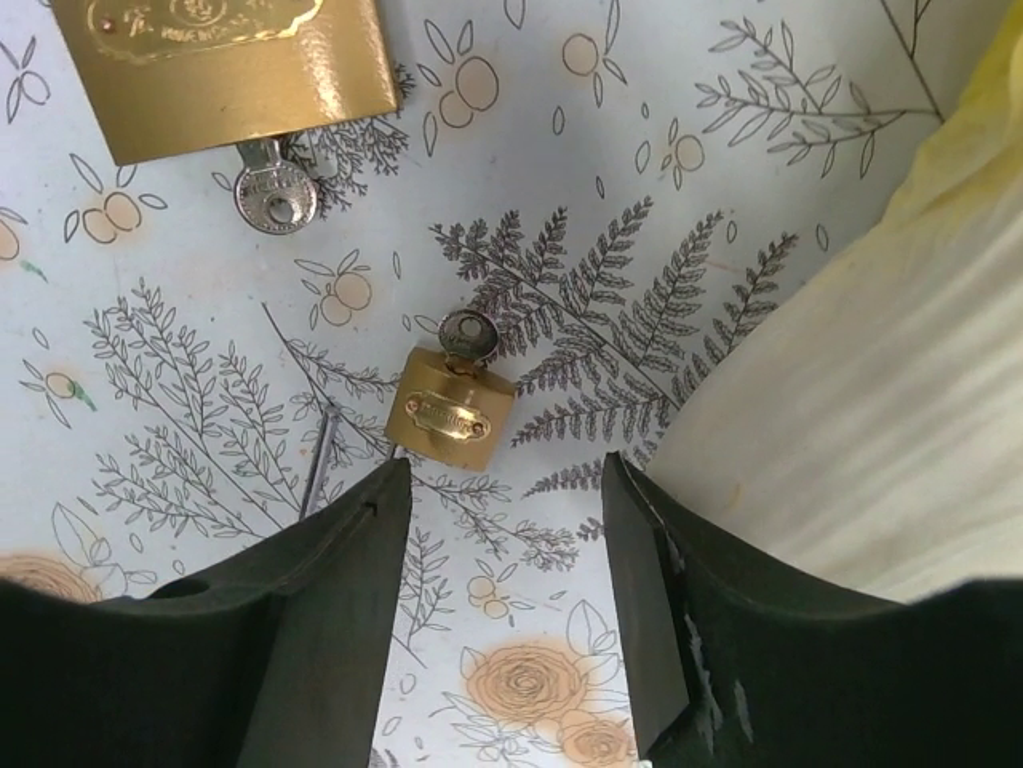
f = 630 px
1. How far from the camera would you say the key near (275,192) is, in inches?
approximately 5.8 in
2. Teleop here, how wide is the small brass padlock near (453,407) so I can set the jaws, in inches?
approximately 1.2 in
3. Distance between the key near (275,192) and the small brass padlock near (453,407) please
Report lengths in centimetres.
approximately 6.7 cm
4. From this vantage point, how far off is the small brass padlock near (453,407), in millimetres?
approximately 164 mm
